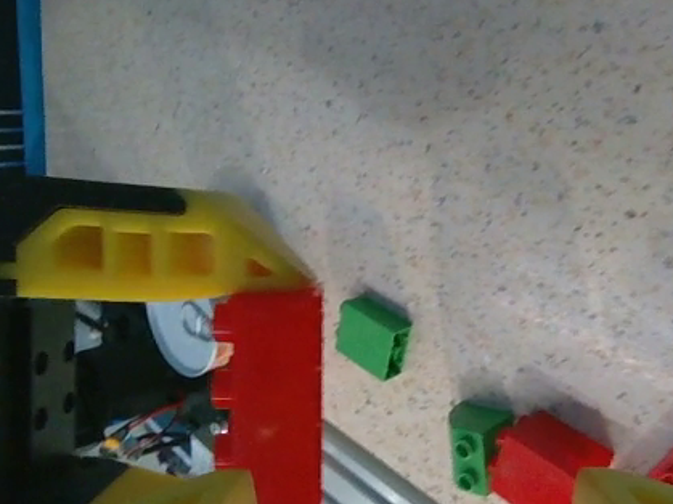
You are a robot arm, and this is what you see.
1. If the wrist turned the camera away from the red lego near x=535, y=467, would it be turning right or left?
left
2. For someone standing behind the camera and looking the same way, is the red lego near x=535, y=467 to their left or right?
right
